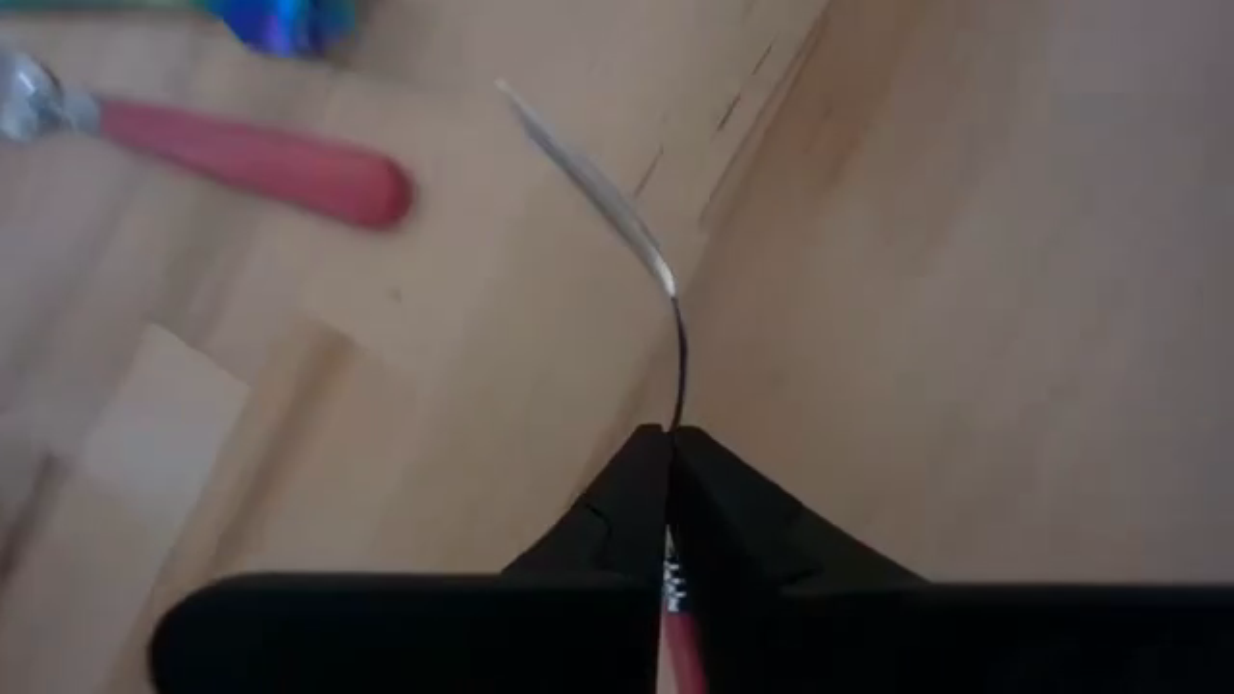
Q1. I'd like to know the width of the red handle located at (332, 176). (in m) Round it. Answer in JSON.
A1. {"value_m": 0.02}

